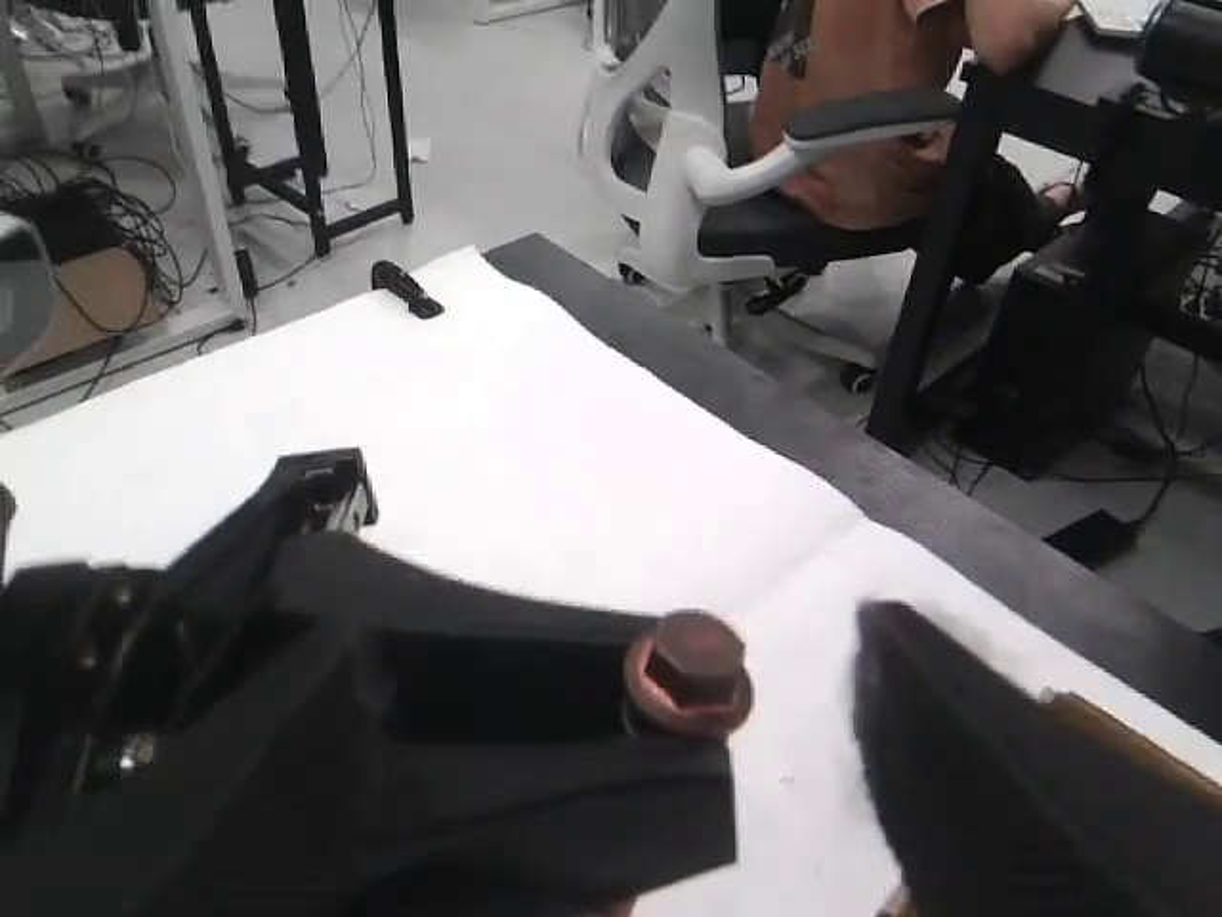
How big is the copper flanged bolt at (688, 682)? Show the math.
Physical size ≈ 1.9 cm
Opposite edges: (688, 612), (688, 734)
Size in the image = 734 - 612 = 122 px
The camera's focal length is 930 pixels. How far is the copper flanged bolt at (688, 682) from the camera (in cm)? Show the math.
Distance from the camera = focal length × physical size / size in the image = 930 × 1.9 / 122 = 14.5 cm
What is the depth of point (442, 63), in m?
3.06
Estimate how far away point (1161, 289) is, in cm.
174.2
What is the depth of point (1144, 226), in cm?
166.2
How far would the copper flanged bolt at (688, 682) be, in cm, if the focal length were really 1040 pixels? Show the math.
Distance from the camera = focal length × physical size / size in the image = 1040 × 1.9 / 122 = 16.2 cm
